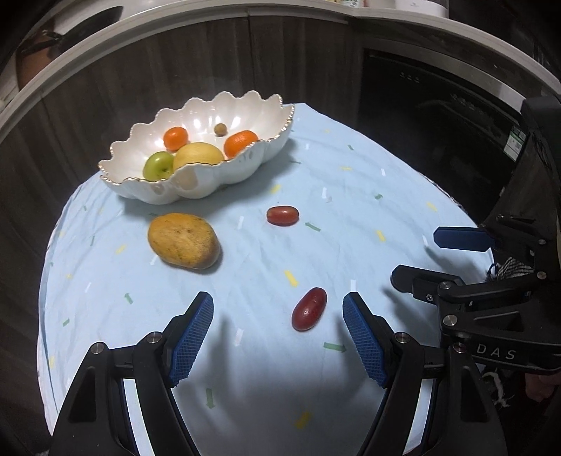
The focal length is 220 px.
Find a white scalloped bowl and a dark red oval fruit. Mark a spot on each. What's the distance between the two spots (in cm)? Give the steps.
White scalloped bowl: at (269, 119), depth ≈ 29.7 cm
Dark red oval fruit: at (283, 216), depth ≈ 19.9 cm
Offset across the image ≈ 16.4 cm
Depth offset = 29.7 - 19.9 = 9.8 cm
Straight-line distance = √(offset across the image² + depth offset²) = √(16.4² + 9.8²) = 19.1 cm
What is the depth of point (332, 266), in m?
0.172
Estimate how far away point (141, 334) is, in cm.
13.8
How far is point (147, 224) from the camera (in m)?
0.217
